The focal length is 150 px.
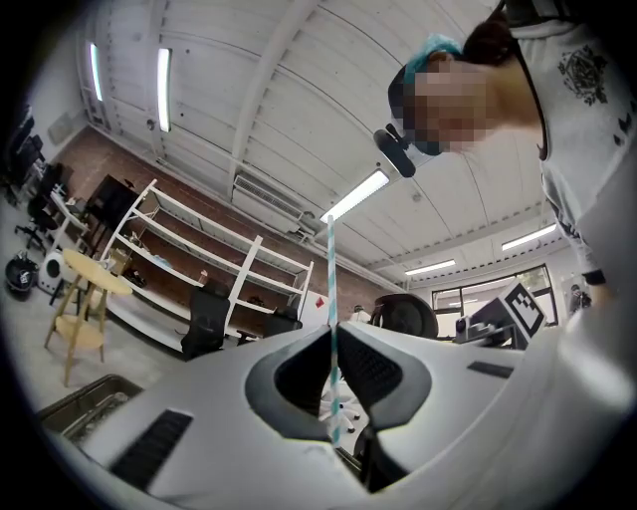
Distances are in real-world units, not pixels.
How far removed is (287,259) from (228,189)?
1.568 metres

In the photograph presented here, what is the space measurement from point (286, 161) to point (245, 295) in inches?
79.98

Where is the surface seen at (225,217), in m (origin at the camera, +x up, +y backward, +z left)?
(0.604, -2.290, 1.757)

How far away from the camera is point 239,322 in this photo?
74.88 inches

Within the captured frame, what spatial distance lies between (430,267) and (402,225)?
114.5cm

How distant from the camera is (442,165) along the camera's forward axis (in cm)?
134.6

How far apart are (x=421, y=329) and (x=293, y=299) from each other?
7.184 ft

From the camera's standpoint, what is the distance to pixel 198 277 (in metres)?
1.813

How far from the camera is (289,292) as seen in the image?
226.3 cm

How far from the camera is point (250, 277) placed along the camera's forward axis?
200.3 cm

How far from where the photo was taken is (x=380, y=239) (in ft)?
9.425

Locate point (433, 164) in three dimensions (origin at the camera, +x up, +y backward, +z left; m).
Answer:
(1.017, -1.379, -1.238)

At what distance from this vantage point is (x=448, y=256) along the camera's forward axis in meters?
2.786

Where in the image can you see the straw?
[331, 289]

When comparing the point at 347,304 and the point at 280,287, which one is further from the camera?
the point at 347,304

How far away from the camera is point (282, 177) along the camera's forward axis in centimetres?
203.7

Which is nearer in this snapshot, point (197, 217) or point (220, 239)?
point (197, 217)

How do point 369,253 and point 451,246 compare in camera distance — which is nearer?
point 451,246
